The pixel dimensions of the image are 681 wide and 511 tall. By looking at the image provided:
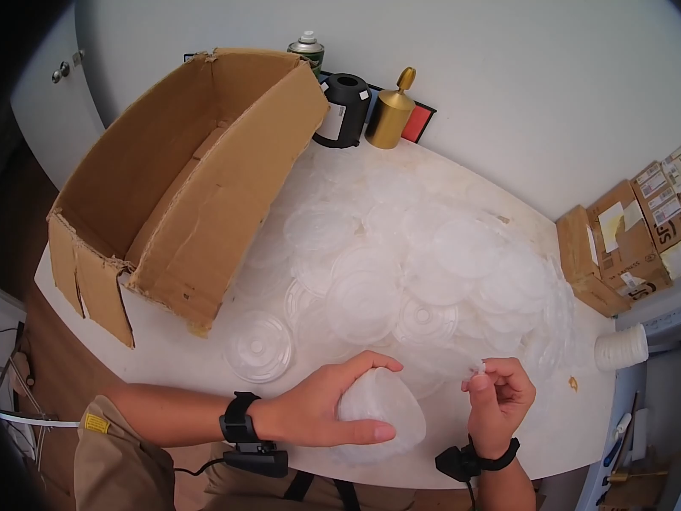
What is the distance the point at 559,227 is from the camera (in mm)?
480

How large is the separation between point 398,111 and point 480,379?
42.3 centimetres

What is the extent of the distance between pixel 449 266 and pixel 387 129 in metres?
0.289

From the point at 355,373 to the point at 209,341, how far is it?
0.596ft

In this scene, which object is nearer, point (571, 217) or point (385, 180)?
point (385, 180)

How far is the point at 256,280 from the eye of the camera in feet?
1.023

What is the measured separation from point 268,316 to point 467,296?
240mm

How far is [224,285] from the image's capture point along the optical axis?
215 millimetres

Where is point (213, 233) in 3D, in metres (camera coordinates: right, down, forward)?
(-0.106, -0.019, 0.199)

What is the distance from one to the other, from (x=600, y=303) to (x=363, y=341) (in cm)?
59.5

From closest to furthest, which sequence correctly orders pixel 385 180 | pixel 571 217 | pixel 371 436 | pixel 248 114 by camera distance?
1. pixel 371 436
2. pixel 248 114
3. pixel 385 180
4. pixel 571 217

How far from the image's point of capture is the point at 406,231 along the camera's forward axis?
33.5cm

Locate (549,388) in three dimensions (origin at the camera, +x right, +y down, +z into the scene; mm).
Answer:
(361, 233, 307)

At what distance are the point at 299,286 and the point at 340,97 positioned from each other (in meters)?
0.294

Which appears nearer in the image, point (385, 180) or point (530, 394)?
point (530, 394)

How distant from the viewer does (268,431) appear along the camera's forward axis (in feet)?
0.643

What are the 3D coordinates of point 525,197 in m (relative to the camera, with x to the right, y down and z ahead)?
(0.429, -0.145, 0.494)

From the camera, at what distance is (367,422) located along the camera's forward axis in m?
0.175

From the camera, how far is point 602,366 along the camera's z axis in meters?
0.333

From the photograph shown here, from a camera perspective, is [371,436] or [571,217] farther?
[571,217]

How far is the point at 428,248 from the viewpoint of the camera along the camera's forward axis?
31.2 centimetres

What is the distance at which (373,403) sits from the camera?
0.631ft

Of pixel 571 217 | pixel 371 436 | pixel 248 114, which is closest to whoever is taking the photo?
pixel 371 436
